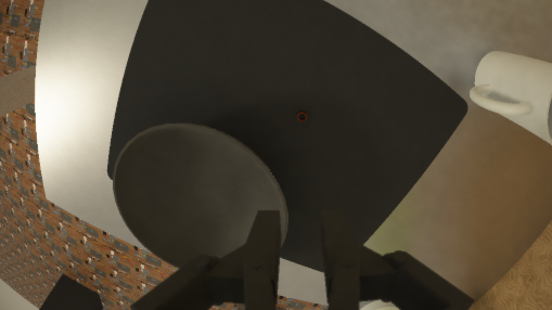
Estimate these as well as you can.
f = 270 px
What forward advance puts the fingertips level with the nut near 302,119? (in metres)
0.169m
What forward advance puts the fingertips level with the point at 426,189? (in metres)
0.173m
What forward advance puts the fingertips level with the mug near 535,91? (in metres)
0.080m
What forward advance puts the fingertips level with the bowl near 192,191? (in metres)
0.171m
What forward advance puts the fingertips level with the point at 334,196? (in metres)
0.173m
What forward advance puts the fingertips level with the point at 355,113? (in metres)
0.172m
